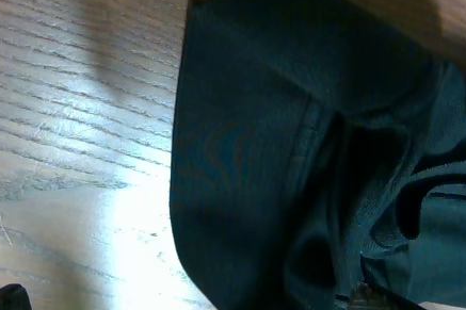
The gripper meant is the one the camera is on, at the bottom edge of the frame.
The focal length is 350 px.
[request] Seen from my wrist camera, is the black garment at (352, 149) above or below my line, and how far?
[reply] Approximately 1.3 cm up.
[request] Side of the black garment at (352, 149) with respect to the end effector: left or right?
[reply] Right, I think.
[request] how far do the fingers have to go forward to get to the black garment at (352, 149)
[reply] 8.1 cm or so.
